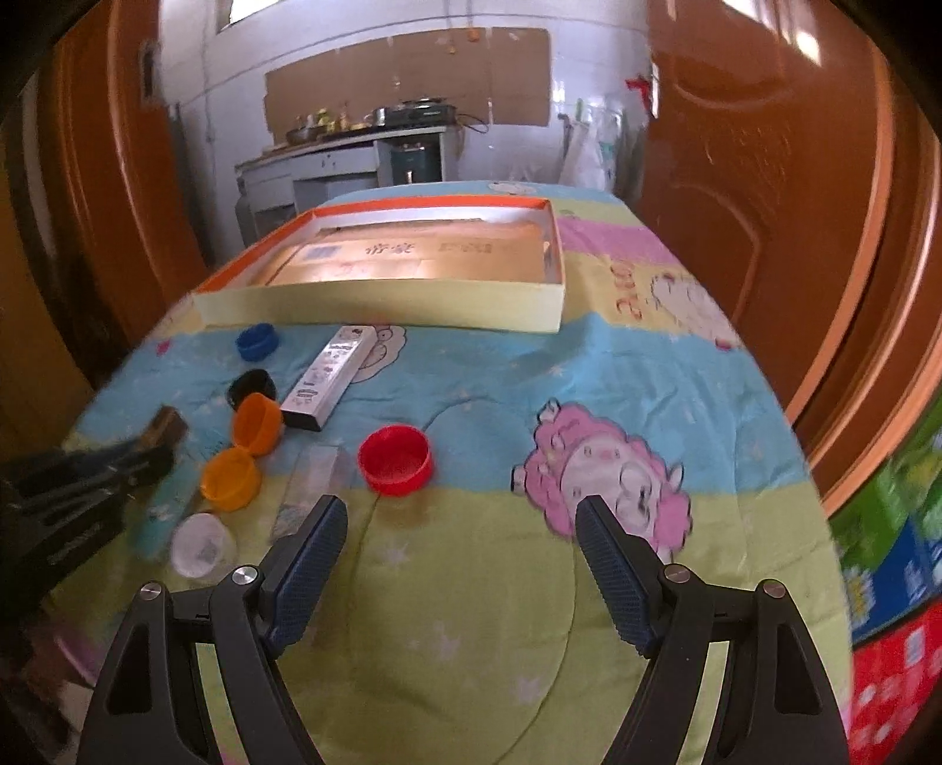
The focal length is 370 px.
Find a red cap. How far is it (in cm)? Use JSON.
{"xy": [394, 458], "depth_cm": 15.0}
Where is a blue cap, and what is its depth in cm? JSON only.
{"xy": [253, 343], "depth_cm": 22.1}
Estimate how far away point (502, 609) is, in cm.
10.9
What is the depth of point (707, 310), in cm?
24.6
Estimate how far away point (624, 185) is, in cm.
135.1
